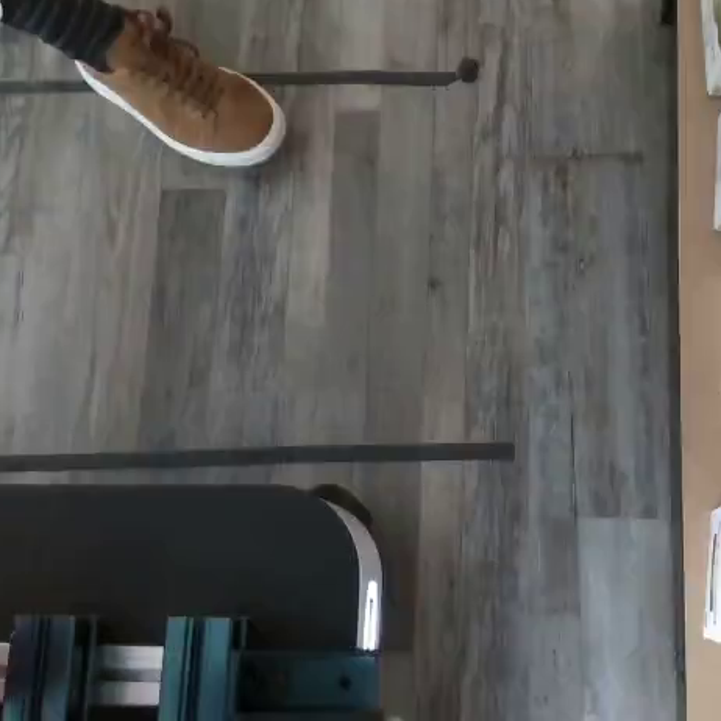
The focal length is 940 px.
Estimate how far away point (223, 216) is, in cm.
111.9
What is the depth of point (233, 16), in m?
1.185
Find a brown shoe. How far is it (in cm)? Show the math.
Position in the image: (211, 113)
Endpoints: (154, 134), (210, 65)
Size in the image = √((210 - 154)² + (134 - 65)²) = 89 px
Actual size ≈ 10.5 cm
Depth = focal length · actual size / size in the image = 940 · 10.5 / 89 = 110.9 cm
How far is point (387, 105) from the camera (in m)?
1.139
